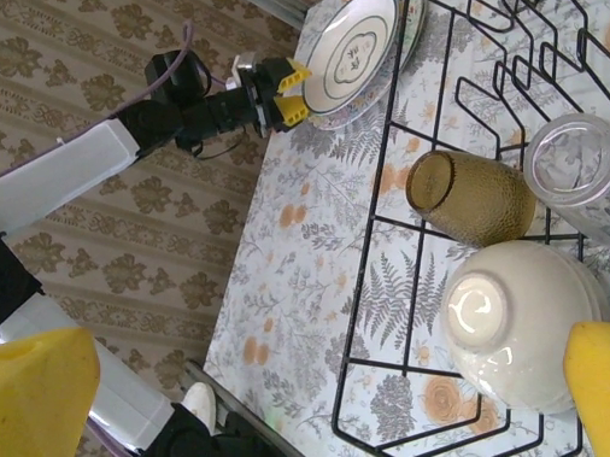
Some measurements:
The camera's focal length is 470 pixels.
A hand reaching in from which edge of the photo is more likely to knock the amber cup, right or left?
right
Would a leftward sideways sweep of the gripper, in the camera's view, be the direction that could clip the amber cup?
no
